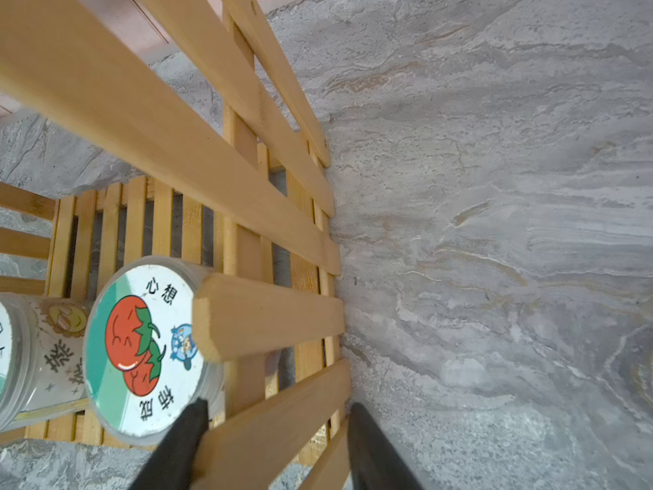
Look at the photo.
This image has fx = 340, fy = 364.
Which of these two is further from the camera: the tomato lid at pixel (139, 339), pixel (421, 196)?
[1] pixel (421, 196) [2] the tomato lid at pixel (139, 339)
1
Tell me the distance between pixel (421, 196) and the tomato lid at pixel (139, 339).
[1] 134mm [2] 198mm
2
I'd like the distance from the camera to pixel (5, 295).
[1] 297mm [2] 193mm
2
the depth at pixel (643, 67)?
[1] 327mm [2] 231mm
2
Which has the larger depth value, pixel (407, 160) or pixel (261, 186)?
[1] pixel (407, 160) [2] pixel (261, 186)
1
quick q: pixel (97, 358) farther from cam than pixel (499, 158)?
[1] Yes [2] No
2
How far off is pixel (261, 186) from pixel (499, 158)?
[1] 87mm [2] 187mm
2
